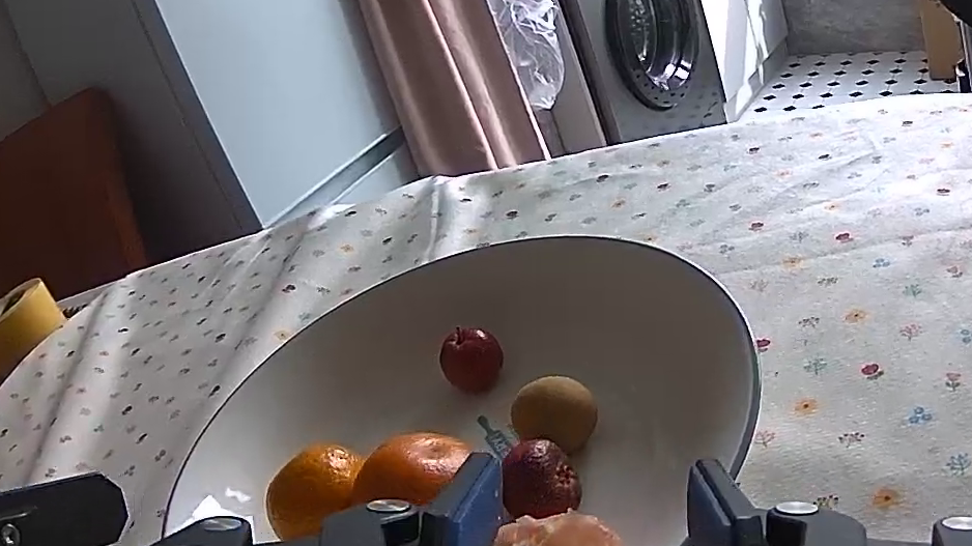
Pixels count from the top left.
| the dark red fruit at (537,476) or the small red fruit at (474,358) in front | The dark red fruit. |
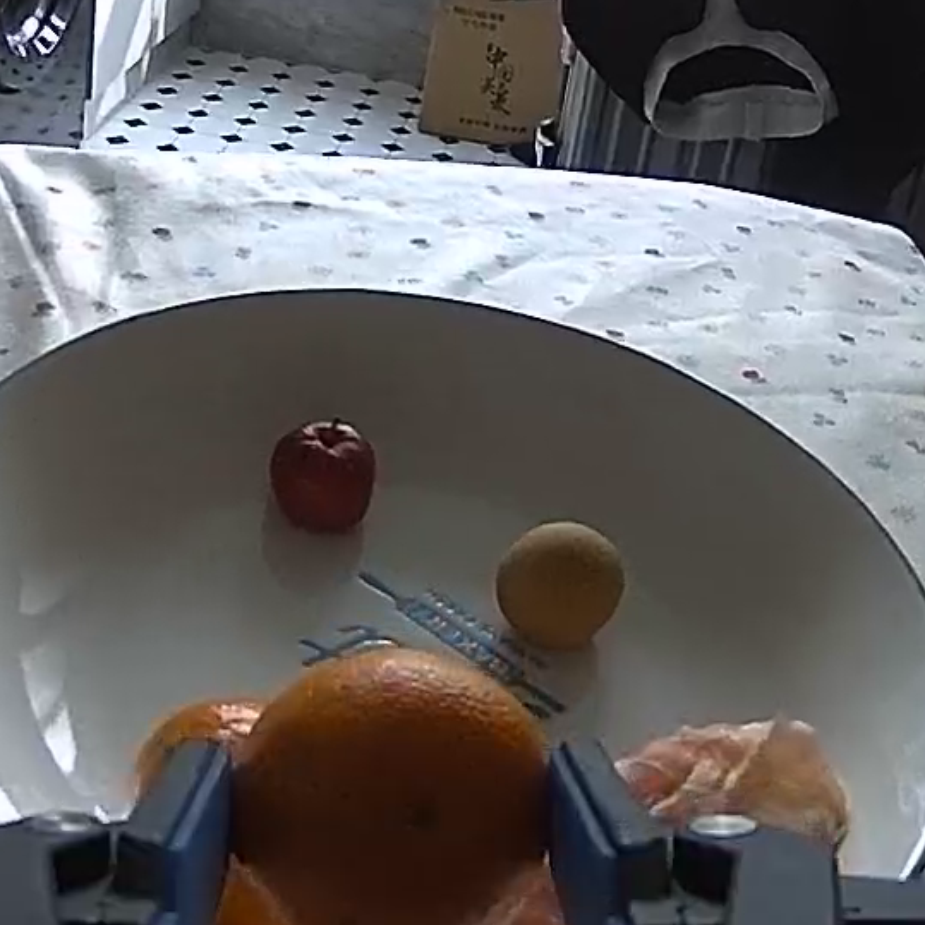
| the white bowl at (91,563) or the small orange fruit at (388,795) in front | The small orange fruit. |
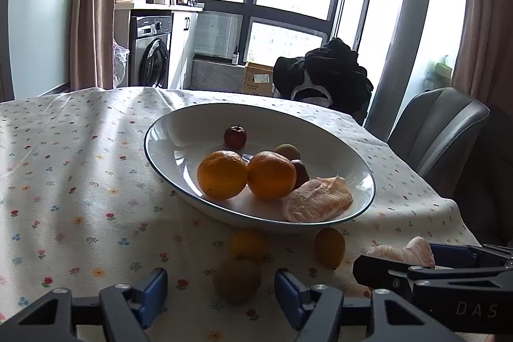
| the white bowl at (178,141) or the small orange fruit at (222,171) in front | The small orange fruit. |
